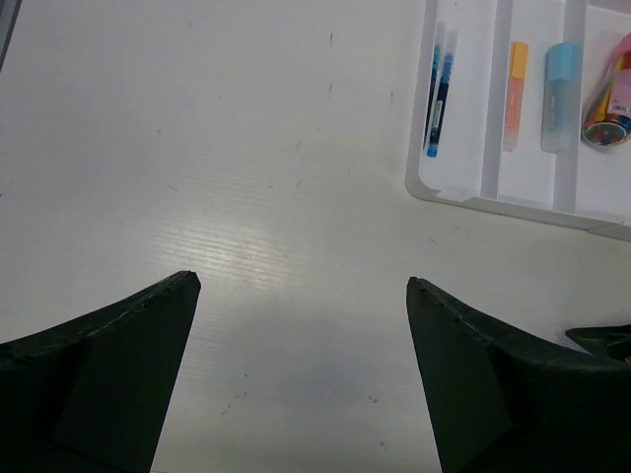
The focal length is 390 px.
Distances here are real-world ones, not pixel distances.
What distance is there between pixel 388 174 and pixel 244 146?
0.14 m

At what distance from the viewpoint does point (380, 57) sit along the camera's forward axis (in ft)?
1.31

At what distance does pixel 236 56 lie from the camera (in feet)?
1.25

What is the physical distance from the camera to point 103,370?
0.283 ft

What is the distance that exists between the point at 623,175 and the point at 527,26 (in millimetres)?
193

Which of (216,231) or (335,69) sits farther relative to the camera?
(335,69)

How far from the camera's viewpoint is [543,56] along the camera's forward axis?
419 millimetres

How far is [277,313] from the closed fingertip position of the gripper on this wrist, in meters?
0.21

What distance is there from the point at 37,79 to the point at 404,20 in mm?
367

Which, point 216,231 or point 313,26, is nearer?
point 216,231

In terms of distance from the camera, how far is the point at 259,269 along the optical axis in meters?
0.36

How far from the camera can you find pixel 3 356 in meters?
0.07

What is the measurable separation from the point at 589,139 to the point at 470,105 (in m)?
0.13

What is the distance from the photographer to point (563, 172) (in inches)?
15.53

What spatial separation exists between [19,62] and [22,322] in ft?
0.79

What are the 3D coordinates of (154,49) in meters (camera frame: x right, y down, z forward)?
(-0.157, -0.185, 0.373)

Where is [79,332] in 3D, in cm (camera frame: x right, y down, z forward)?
(-5.3, 2.1, 8.6)

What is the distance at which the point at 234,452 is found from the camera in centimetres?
33.5

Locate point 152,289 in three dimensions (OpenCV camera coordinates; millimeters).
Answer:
(-52, 16, 122)

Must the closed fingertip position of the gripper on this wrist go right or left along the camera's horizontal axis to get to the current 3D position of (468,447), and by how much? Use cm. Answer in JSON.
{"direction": "right", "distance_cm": 4.1}

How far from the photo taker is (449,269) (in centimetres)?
37.8

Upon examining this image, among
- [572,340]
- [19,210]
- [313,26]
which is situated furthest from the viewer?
[313,26]

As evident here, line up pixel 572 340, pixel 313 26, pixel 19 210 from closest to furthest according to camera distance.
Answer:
1. pixel 19 210
2. pixel 572 340
3. pixel 313 26

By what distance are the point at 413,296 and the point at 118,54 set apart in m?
0.38

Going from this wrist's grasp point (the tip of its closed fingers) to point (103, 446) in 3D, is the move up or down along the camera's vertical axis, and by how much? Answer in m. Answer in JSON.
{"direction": "down", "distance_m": 0.030}

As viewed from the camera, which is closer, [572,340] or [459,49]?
[572,340]

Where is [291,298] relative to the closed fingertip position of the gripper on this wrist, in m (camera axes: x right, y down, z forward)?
(-0.016, 0.037, 0.208)
